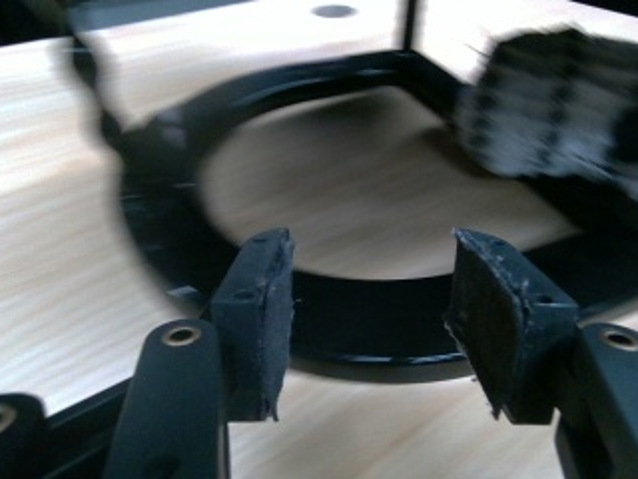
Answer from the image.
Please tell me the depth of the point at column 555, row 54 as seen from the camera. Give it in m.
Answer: Looks like 0.202 m.
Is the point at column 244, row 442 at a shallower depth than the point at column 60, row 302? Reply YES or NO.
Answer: YES
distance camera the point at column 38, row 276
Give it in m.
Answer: 0.194 m, roughly.
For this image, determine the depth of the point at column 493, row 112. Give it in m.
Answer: The depth is 0.227 m.
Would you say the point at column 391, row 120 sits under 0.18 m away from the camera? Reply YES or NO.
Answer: NO
